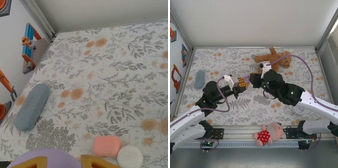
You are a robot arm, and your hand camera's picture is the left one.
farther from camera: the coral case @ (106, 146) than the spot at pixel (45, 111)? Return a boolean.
false
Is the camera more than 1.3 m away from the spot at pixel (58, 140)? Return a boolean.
false
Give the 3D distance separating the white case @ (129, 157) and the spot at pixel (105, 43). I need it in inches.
15.3
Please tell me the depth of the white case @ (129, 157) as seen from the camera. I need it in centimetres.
40.9
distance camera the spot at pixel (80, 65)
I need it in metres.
0.673
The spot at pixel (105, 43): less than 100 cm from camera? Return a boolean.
true
